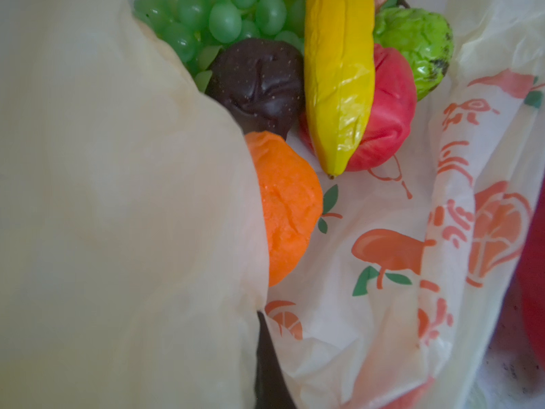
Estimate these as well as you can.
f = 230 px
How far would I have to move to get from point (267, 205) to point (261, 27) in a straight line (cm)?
10.3cm
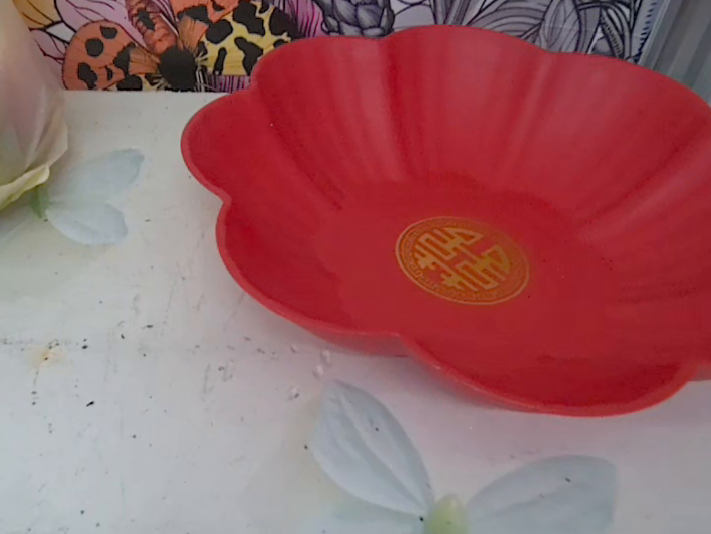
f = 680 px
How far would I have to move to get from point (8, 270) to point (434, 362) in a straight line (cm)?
19.5cm
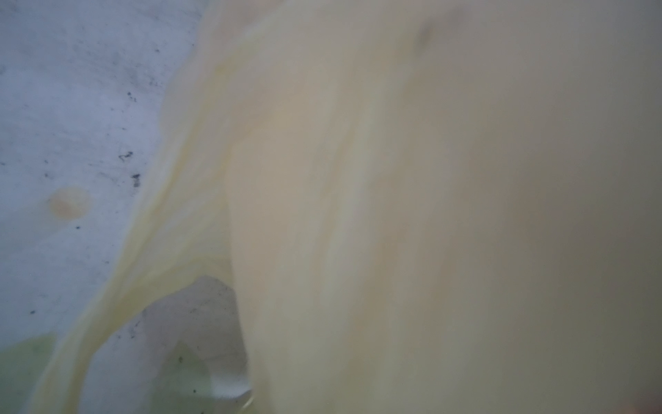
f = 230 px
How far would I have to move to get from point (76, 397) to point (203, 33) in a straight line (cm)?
16.2cm
